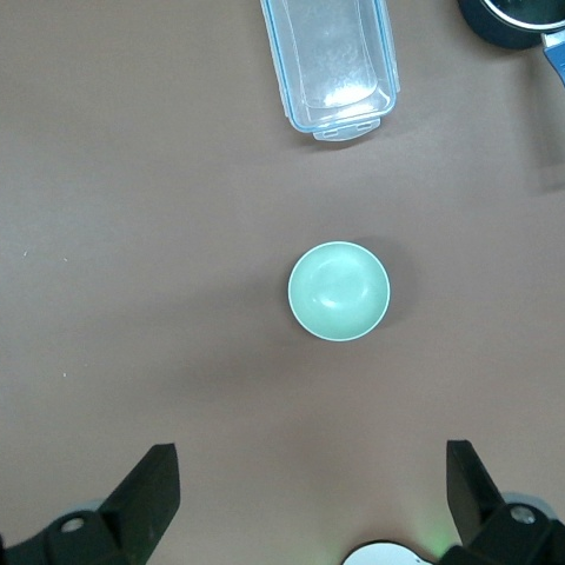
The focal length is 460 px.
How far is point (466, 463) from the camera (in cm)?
12.9
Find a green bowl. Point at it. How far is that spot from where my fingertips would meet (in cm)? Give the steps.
Where the fingertips would meet: pixel (313, 450), depth ≈ 16.4 cm
Green bowl: pixel (338, 285), depth ≈ 64.0 cm
Forward = object depth − fingertip depth = 64.0 − 16.4 = 47.6 cm
Right of the fingertips ≈ 0.4 cm
Down from the fingertips ≈ -5.8 cm
Straight-line distance = √(forward² + right² + down²) = √(47.6² + 0.4² + (-5.8)²) = 48.0 cm
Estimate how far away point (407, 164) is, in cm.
61.3
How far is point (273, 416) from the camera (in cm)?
68.6
